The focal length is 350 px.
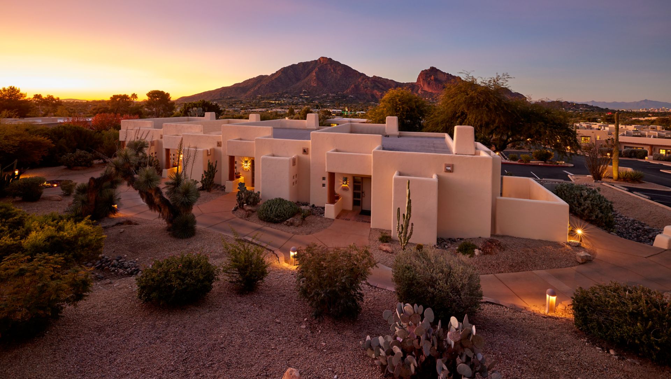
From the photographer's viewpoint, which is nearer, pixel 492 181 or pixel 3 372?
pixel 3 372

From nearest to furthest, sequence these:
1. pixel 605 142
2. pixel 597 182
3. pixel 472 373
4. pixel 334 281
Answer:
pixel 472 373, pixel 334 281, pixel 597 182, pixel 605 142

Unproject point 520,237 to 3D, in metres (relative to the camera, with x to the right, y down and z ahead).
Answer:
(6.52, 1.67, 12.40)

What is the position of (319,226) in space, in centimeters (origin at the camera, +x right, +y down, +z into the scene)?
(-62, 144, 1384)

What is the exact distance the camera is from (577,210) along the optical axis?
14586 millimetres

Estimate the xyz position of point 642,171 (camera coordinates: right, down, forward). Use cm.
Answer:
(2755, -163, 3162)

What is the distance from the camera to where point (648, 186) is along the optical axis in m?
24.1

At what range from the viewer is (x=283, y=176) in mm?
16172

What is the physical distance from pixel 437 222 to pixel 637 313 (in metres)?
7.28

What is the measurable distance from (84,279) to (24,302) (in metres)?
1.02

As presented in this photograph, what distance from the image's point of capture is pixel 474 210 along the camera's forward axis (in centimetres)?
1266

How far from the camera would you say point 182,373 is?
4.78 metres

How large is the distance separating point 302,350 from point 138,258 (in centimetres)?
692

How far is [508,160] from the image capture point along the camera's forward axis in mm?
39594

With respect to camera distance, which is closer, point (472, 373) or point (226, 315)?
point (472, 373)

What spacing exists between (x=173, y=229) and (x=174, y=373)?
25.9 feet

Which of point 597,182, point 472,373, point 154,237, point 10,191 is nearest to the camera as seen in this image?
point 472,373

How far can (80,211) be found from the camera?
12.3 m

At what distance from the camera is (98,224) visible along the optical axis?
491 inches

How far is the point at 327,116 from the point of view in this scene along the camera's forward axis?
5497 centimetres

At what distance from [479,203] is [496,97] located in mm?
15409

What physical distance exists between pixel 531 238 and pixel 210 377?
11322 millimetres

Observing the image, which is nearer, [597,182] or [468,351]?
[468,351]
